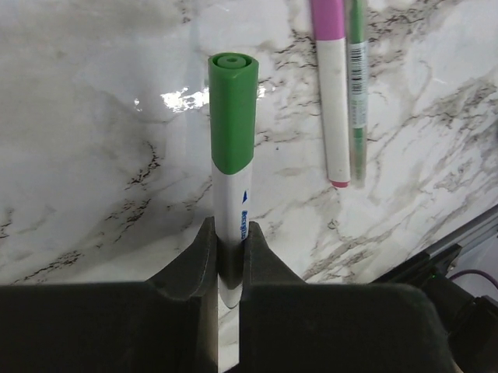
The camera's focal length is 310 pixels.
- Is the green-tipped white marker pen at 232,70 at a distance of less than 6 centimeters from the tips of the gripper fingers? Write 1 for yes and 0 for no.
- 0
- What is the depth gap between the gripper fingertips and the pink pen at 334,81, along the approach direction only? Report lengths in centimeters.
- 5.2 centimeters ahead.
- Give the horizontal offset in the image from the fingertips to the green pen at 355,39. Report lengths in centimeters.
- It's 5.5 centimeters to the right.
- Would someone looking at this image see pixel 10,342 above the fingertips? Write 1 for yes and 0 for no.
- 0.
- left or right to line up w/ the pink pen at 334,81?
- Going by the photo, right.
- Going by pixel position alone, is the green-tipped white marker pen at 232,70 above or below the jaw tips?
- The green-tipped white marker pen at 232,70 appears above the jaw tips in the image.
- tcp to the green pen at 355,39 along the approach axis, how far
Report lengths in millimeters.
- Estimated 65 millimeters.
